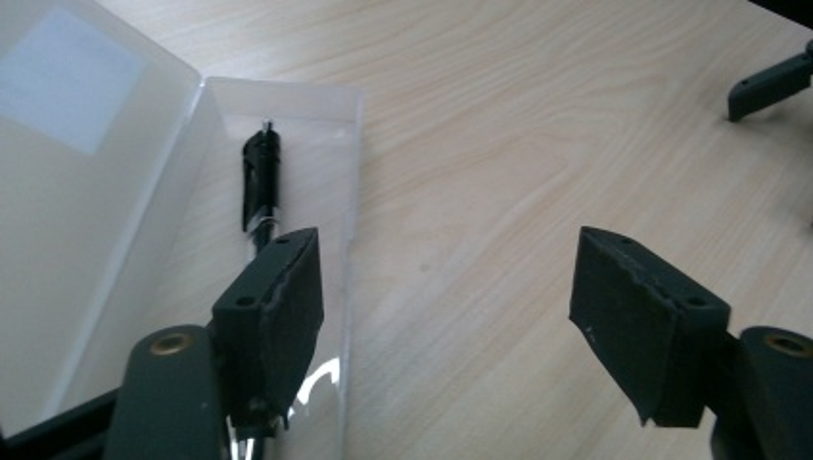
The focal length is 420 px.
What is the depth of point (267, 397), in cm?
6.8
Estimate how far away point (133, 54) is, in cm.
16.4
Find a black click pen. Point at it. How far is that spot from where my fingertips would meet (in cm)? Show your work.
Where the fingertips would meet: pixel (442, 257), depth: about 11.4 cm
Black click pen: pixel (261, 148), depth: about 17.5 cm
Ahead = object depth - fingertip depth = 17.5 - 11.4 = 6.1 cm
Right of the fingertips: about -7.1 cm
Down from the fingertips: about -4.2 cm
Total distance = sqrt(ahead^2 + right^2 + down^2) = sqrt(6.1^2 + (-7.1)^2 + (-4.2)^2) = 10.3 cm
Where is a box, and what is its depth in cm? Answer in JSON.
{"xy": [125, 129], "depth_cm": 15.0}
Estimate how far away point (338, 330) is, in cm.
14.7
